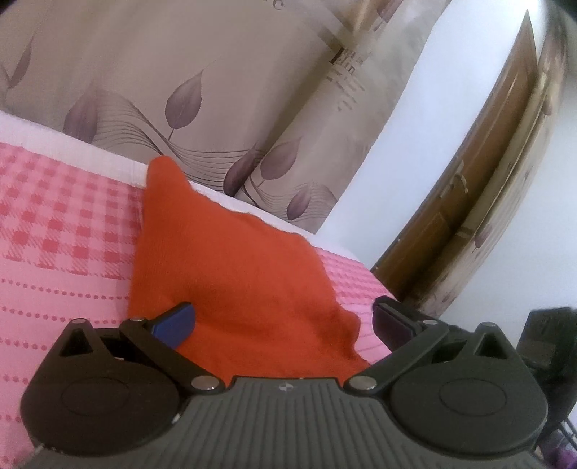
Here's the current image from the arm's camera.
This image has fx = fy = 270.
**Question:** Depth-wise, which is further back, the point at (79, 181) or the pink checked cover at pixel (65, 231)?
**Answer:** the point at (79, 181)

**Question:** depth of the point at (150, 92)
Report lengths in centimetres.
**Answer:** approx. 29.8 cm

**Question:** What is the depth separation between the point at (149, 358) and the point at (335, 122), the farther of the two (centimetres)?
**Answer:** approx. 36.7 cm

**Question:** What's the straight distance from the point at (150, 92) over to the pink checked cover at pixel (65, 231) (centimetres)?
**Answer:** approx. 25.4 cm

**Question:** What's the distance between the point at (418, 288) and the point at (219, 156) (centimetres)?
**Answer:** approx. 112.3 cm

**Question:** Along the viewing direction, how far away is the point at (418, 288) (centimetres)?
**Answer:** approx. 117.0 cm

